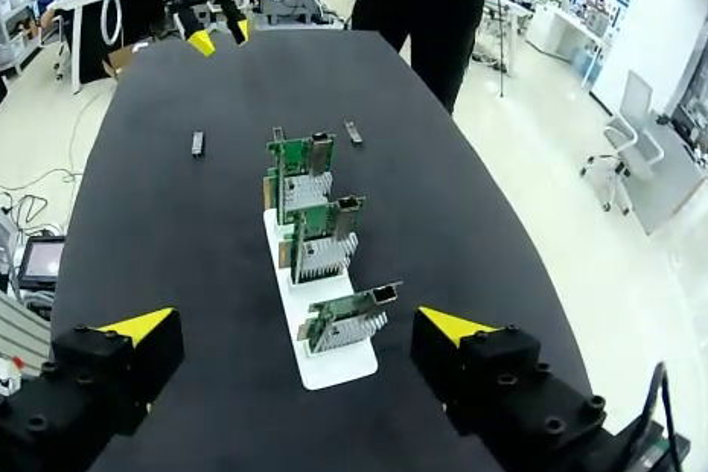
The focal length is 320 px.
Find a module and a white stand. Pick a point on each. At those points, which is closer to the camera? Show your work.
Module: at (341, 322), depth: about 22.3 cm
White stand: at (350, 363), depth: about 30.1 cm
Compare the depths: 22.3 < 30.1
Closer to the camera: module
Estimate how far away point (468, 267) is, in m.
0.38
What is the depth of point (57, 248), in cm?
75.1
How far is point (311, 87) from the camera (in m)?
0.60
